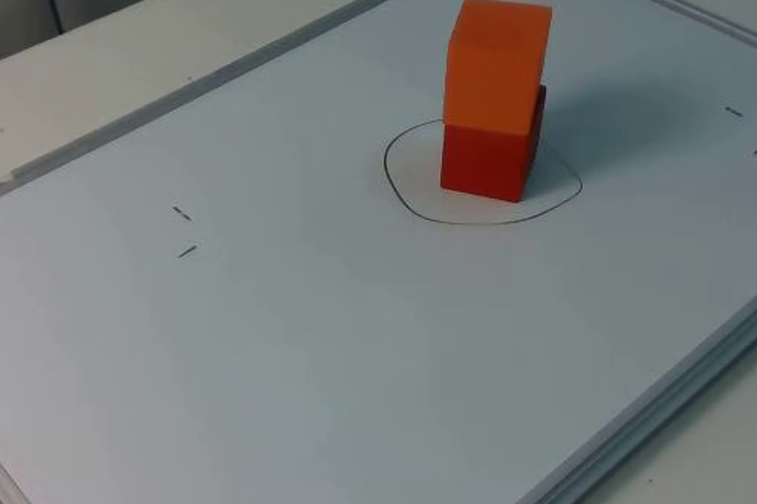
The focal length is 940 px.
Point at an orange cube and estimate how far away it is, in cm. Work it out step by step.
Pixel: (496, 60)
Edges: (486, 195), (502, 2)
Apparent size = sqrt((502 - 486)^2 + (195 - 2)^2) = 194 px
Real size ≈ 10.8 cm
Depth = focal length * real size / apparent size = 940 * 10.8 / 194 = 52.3 cm
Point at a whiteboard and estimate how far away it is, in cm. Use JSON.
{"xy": [199, 335], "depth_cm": 50.3}
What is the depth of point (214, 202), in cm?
57.4
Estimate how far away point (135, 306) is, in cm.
51.9
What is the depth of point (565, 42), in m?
0.679
